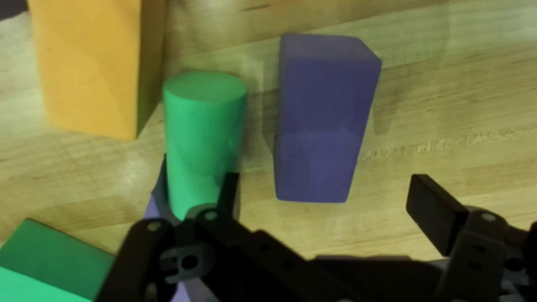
Query: Scanning this photo from bottom to top, which do you reach first, the purple block at pixel x=323, y=122 or the orange block at pixel x=88, y=63? Format: JSON
Result: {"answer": "the purple block"}
Query: From the viewpoint of someone looking back toward the camera, is the green cylinder at pixel x=203, y=138 left of the purple block at pixel x=323, y=122? Format: JSON
Result: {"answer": "no"}
Query: With x increasing to the right across the image, is the x-coordinate of the purple block at pixel x=323, y=122 less than that of the green block at pixel x=46, y=264? Format: JSON
Result: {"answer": "no"}
Query: Suppose a tracker confused the two and placed the green cylinder at pixel x=203, y=138 at the green block at pixel x=46, y=264's location. In the image, is its error toward the right or left? Format: JSON
Result: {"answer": "left"}
Query: If the camera faces along -z, as in OpenGL, which would have the larger z coordinate, the orange block at pixel x=88, y=63 or the green block at pixel x=46, y=264? Format: JSON
Result: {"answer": "the orange block"}
Query: Viewed upside down, would the orange block at pixel x=88, y=63 look higher in the photo than the purple block at pixel x=323, y=122? Format: JSON
Result: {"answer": "no"}
